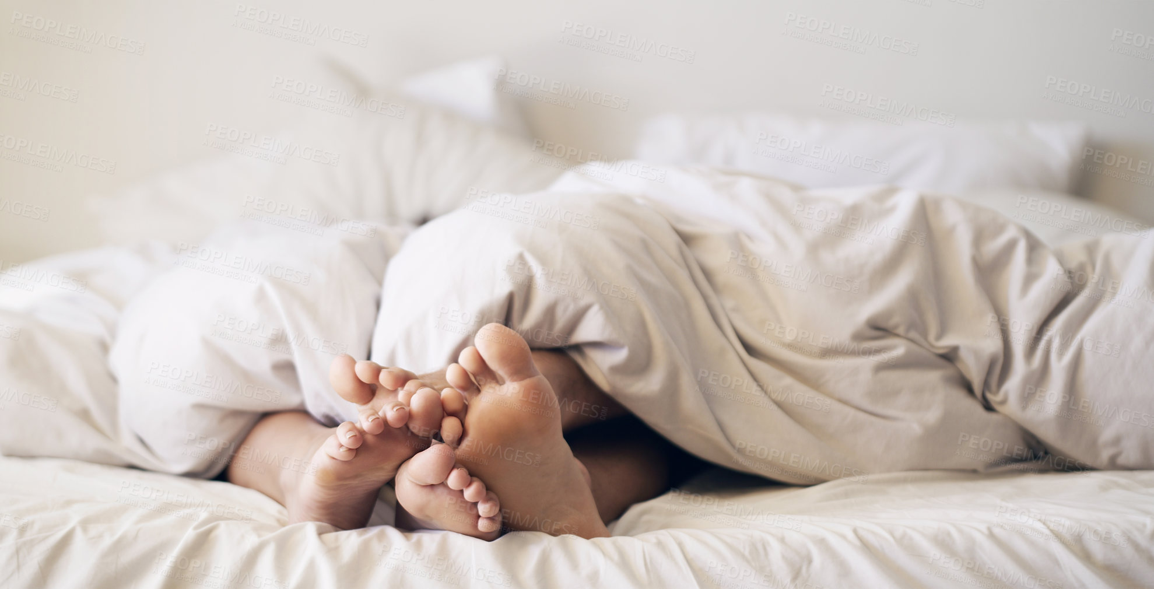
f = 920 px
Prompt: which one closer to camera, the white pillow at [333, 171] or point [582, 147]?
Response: The white pillow at [333, 171] is in front.

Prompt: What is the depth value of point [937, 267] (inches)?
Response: It's 32.8 in away.

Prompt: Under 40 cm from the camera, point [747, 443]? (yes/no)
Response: No.

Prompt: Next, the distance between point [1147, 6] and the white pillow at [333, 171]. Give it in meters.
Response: It's about 1.134 m.

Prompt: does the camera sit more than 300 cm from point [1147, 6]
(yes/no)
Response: No.

